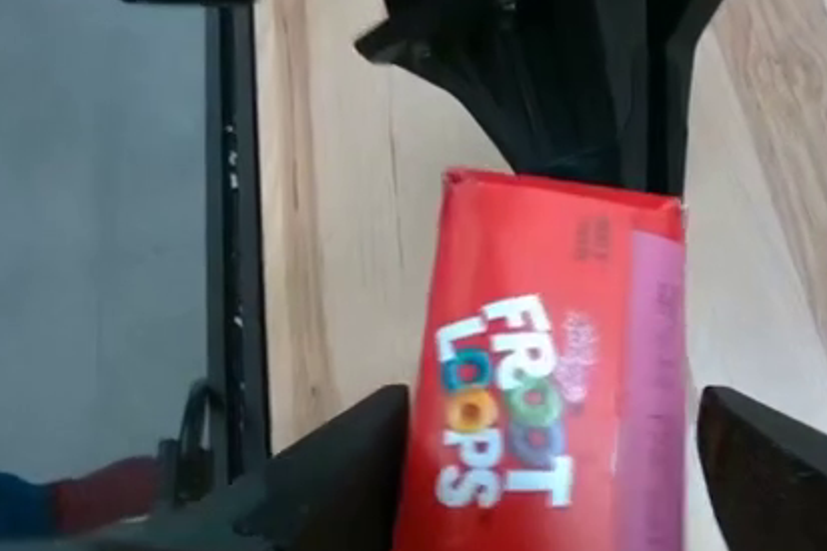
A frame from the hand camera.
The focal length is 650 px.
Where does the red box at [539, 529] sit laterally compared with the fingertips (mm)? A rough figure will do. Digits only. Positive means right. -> -5
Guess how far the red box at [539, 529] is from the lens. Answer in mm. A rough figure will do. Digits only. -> 78
